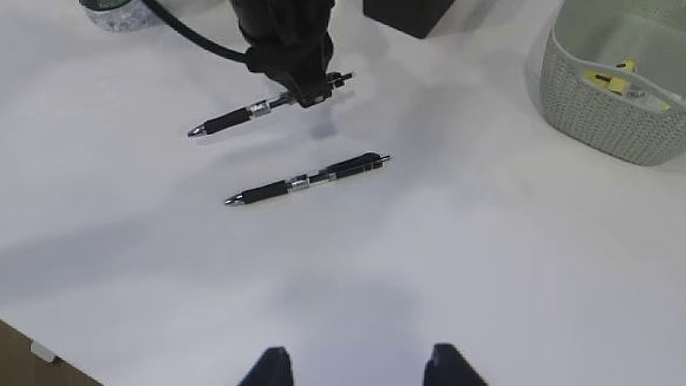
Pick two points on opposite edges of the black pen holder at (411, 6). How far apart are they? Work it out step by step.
Actual span ≈ 8.5 cm
Edge pixels: (364, 9), (448, 9)
Span in the image = 448 − 364 = 84 px
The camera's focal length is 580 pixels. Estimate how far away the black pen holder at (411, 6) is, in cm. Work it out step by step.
Distance from the camera = focal length × actual span ÷ span in the image = 580 × 8.5 ÷ 84 = 58.7 cm
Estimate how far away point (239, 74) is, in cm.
56.8
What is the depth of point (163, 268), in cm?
46.8
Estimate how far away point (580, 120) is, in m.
0.490
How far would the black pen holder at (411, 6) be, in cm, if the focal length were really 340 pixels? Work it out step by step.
Distance from the camera = focal length × actual span ÷ span in the image = 340 × 8.5 ÷ 84 = 34.4 cm
